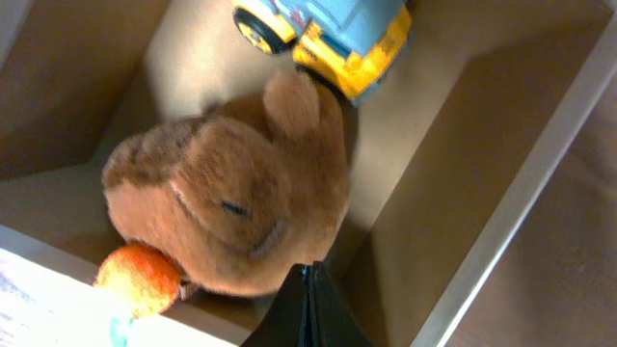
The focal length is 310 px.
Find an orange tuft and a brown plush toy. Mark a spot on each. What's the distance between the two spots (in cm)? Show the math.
Orange tuft: pixel (138, 273), depth ~ 9.9 cm
Brown plush toy: pixel (226, 183), depth ~ 10.6 cm
Offset across the image ~ 3.9 cm
Depth offset = 10.6 - 9.9 = 0.7 cm
Straight-line distance = sqrt(offset across the image**2 + depth offset**2) = sqrt(3.9**2 + 0.7**2) = 4.0 cm
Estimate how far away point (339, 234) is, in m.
0.218
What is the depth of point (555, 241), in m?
0.243
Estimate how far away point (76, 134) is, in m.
0.160
